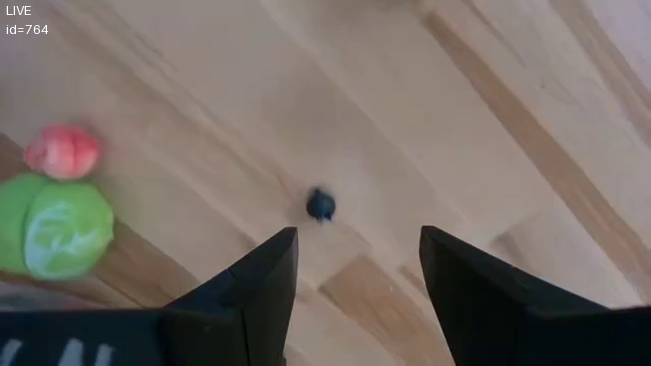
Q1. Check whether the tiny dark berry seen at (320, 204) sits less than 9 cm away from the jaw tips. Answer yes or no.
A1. Yes.

